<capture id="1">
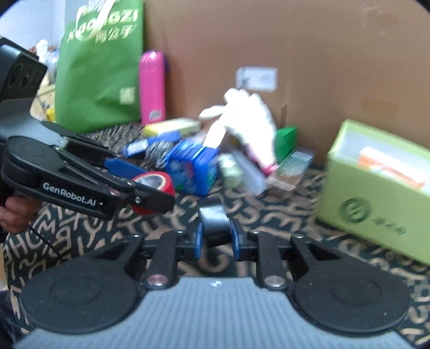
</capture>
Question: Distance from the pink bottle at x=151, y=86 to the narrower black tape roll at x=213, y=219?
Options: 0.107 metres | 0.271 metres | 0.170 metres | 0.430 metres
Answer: 0.430 metres

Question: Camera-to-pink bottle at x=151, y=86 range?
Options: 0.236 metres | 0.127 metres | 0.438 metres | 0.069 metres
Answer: 0.438 metres

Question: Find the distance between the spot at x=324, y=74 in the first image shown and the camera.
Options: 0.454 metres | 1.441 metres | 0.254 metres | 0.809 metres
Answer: 0.254 metres

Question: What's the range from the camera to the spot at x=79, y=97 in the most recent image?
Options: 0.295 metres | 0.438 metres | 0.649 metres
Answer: 0.438 metres

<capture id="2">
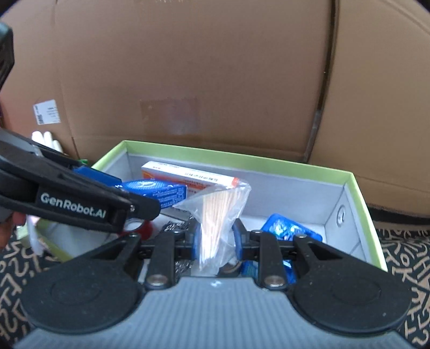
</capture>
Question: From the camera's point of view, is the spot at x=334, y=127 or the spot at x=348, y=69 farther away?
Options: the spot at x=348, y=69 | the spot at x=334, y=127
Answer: the spot at x=334, y=127

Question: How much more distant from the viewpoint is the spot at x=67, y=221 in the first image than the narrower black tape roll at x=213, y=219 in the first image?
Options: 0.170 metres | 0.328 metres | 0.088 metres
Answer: 0.088 metres

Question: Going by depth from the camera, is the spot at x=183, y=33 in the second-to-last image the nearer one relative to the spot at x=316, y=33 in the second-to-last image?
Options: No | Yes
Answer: No

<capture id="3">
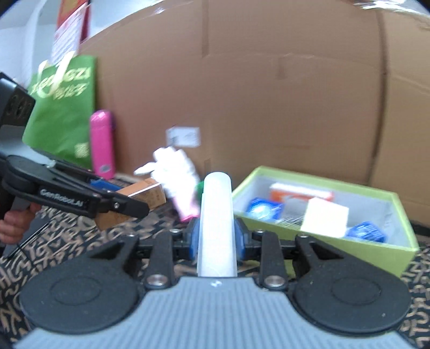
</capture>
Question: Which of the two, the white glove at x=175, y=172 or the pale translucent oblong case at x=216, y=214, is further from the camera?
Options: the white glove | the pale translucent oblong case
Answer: the white glove

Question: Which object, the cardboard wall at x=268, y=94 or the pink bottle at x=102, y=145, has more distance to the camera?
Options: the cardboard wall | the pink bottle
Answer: the pink bottle

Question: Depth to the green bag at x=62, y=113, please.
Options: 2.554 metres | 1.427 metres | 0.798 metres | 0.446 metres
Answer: 0.446 metres

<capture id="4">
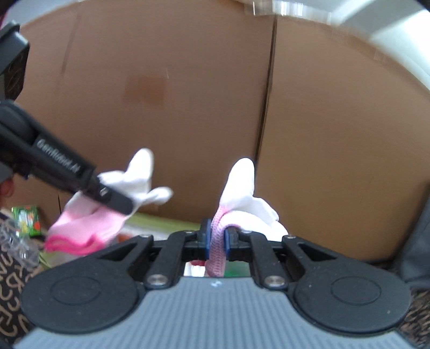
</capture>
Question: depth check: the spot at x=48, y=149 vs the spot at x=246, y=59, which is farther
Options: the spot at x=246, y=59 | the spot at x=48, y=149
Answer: the spot at x=246, y=59

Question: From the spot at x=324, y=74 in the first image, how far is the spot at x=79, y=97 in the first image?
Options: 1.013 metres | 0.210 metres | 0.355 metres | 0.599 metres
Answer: 0.599 metres

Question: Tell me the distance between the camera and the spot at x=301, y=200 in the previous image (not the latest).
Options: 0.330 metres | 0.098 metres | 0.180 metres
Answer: 0.330 metres

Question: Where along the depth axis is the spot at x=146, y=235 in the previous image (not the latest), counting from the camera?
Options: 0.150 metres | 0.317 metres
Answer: 0.317 metres

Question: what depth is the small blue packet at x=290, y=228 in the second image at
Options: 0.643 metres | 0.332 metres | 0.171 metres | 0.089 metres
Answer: 0.171 metres

